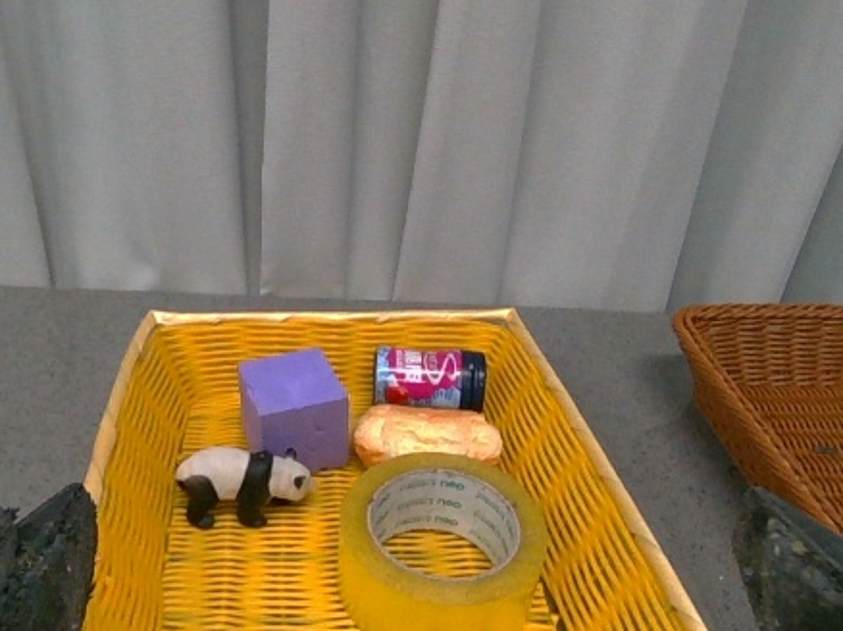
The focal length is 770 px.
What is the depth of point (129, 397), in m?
0.48
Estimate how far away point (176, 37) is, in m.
0.59
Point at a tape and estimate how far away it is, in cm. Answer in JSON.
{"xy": [426, 618], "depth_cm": 37.2}
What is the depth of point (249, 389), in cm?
47.9
